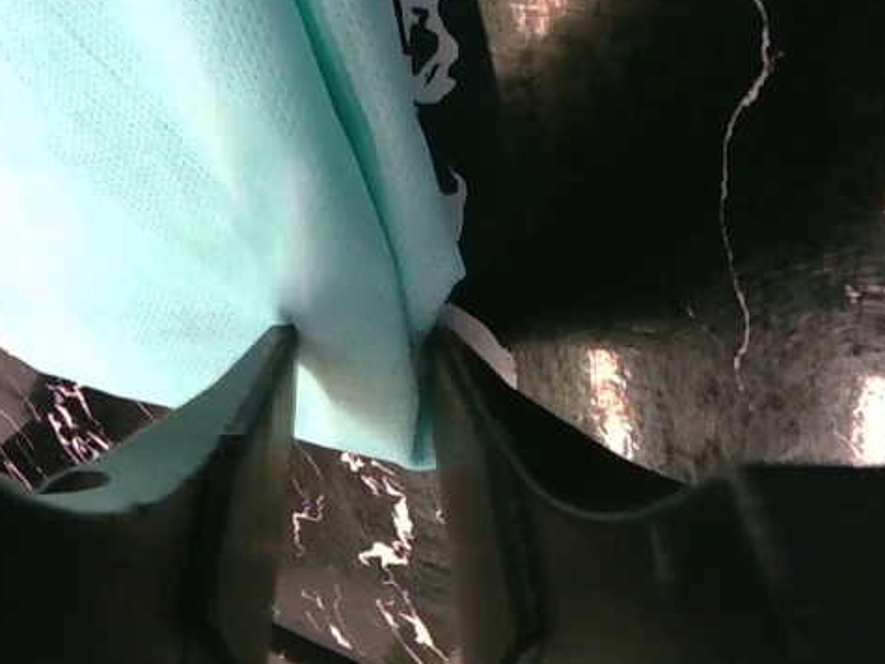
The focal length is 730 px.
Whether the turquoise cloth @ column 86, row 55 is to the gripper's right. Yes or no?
No.
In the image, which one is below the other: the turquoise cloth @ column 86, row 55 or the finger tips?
The finger tips.
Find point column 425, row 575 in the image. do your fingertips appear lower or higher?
Higher.
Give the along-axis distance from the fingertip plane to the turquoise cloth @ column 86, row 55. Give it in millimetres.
~22 millimetres.
